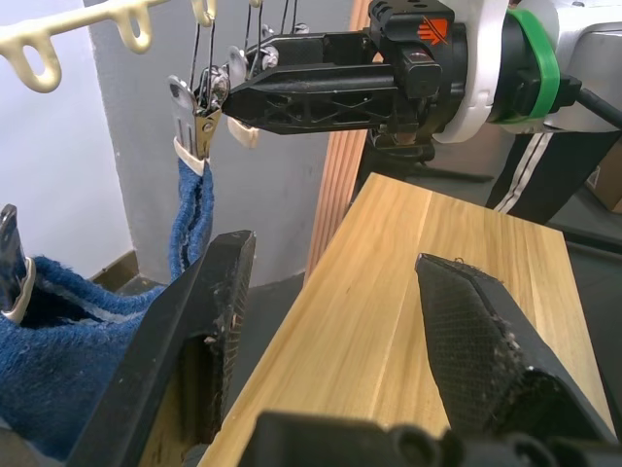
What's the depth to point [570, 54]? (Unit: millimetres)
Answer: About 160 mm from the camera.
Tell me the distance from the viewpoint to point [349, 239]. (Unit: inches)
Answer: Somewhere near 19.6 in.
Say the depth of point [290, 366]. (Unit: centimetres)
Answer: Close to 33.6 cm.
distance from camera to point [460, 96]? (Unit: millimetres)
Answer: 160 mm, roughly.
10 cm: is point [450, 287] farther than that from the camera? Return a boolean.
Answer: False
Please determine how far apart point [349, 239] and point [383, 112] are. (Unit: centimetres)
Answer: approx 34.9 cm
